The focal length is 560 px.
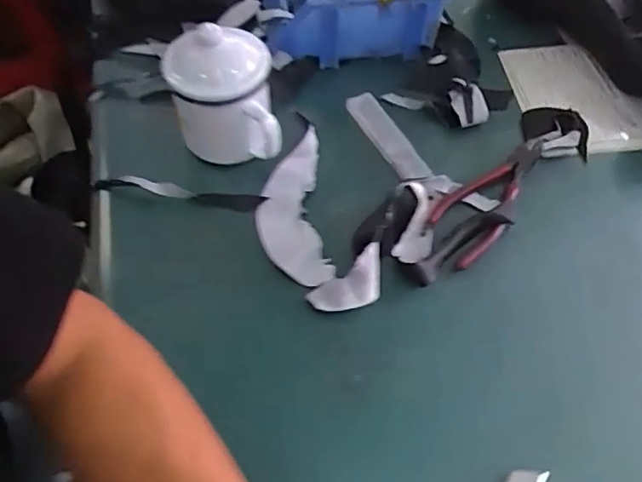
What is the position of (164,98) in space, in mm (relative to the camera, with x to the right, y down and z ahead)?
(-151, -138, 547)

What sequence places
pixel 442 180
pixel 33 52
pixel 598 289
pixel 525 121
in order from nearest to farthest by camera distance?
pixel 598 289 → pixel 442 180 → pixel 525 121 → pixel 33 52

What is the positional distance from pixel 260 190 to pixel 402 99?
178mm

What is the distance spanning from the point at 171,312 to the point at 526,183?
321mm

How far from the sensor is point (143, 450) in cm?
30.8

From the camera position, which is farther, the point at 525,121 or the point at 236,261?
the point at 525,121

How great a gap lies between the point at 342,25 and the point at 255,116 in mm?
157

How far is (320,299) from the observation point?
0.42m

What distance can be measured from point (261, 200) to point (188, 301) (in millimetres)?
105

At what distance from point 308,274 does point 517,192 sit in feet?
0.64

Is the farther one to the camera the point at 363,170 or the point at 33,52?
the point at 33,52

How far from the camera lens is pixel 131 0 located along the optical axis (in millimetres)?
640

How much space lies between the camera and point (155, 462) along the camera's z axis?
1.003 ft

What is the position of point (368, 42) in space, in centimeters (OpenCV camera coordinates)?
(4.8, -20.0, 56.9)

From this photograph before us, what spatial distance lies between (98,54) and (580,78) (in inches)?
20.19

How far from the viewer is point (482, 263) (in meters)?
0.45

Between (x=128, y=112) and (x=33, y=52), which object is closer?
(x=128, y=112)

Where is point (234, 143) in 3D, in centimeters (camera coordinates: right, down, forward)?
(-7.5, -8.4, 48.8)

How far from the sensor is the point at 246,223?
476mm

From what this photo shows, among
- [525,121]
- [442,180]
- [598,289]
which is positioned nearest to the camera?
[598,289]

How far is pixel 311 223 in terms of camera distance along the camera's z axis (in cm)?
47.1

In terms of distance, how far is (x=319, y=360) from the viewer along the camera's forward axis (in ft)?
1.33

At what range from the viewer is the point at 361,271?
420mm
